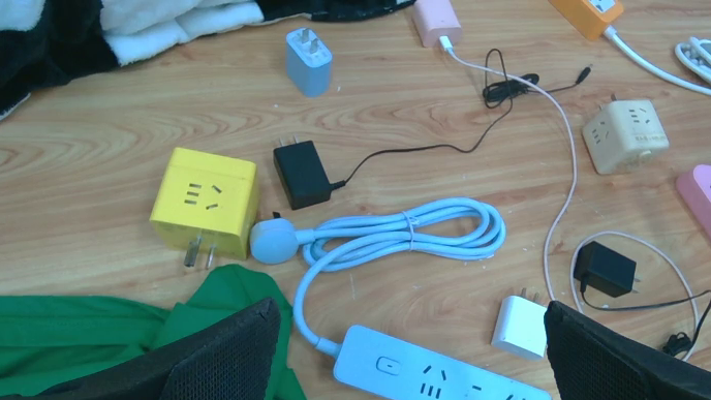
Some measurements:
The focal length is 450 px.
Turning the camera which way, left or right, would succeed in moving the yellow cube socket at pixel (204,200) toward the centre of the frame? Left.
Suppose the white cube plug at pixel (520,327) leans over sideways onto the yellow cube socket at pixel (204,200). Which side of the white cube plug at pixel (520,327) should be propped, right or left, camera's view? Left.
If a tool sits on the left side of the white cube plug at pixel (520,327) in the camera's view and pushes it sideways, will the white cube plug at pixel (520,327) move away from the gripper? Yes.
